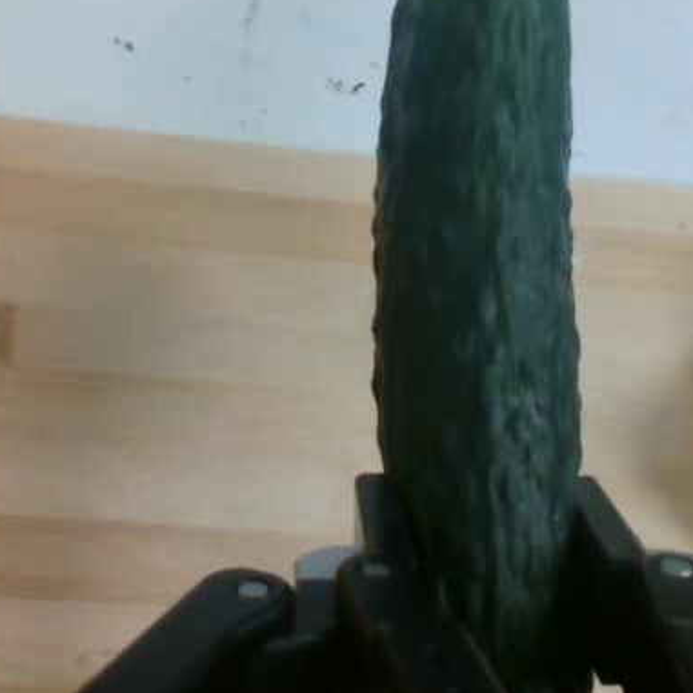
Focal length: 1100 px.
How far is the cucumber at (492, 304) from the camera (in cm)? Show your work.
Physical size ≈ 2.8 cm
Edges: (376, 309), (574, 301)
Size in pixels = √((574 − 376)² + (309 − 301)²) = 198 px
Depth = focal length × physical size ÷ size in pixels = 1100 × 2.8 ÷ 198 = 15.6 cm
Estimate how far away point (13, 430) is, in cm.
33.9
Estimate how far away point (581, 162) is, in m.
0.411
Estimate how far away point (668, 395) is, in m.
0.379
